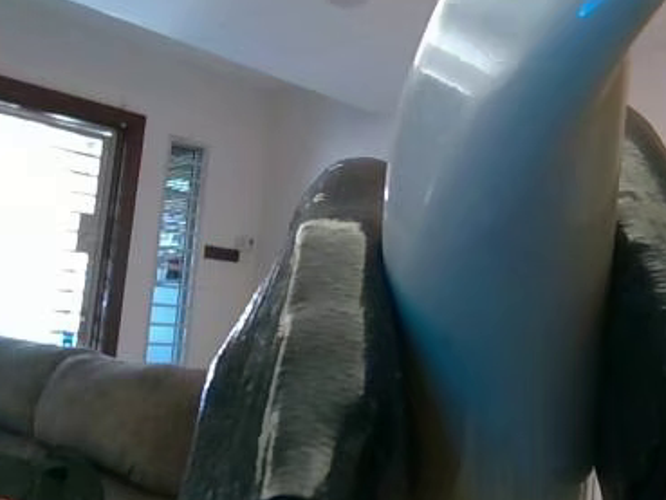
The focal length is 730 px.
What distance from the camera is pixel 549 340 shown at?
0.210 ft

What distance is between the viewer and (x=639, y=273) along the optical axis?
62 mm

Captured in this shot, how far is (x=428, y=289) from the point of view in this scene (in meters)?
0.06

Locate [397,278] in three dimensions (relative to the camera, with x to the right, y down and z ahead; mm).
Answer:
(6, 3, 67)

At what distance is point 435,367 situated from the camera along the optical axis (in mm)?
68

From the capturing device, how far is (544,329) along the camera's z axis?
0.208 feet

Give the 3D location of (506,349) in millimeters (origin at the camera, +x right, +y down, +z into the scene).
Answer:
(16, 9, 65)

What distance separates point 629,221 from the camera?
2.56 inches

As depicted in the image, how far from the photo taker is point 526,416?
68mm

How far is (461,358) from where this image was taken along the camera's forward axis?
0.07 meters

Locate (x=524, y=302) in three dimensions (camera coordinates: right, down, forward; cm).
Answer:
(1.7, 0.4, 6.2)

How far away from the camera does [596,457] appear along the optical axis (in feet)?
0.23
